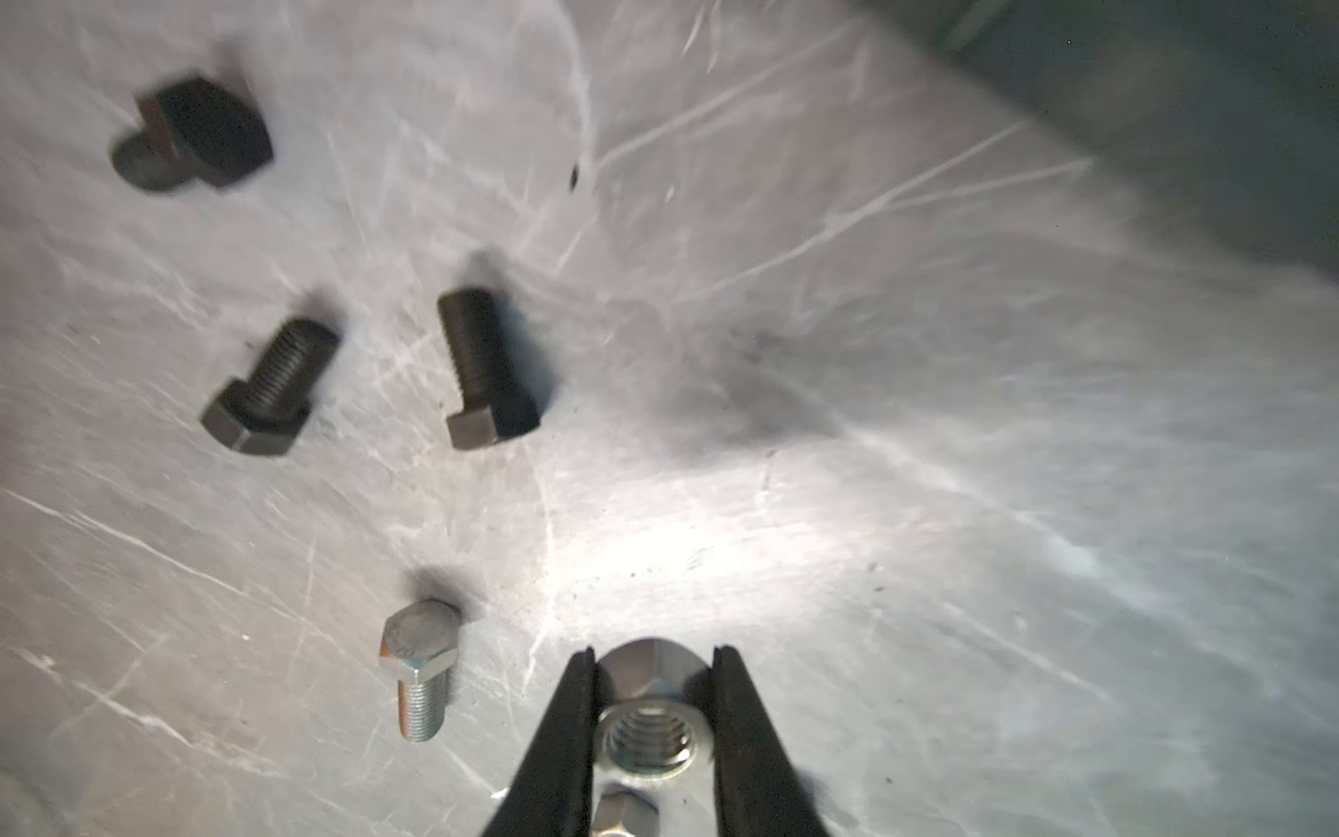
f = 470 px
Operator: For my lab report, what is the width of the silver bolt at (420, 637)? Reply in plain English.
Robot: The width of the silver bolt at (420, 637) is 0.021 meters.
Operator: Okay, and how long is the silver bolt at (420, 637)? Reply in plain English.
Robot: Measured end to end, the silver bolt at (420, 637) is approximately 0.049 meters.
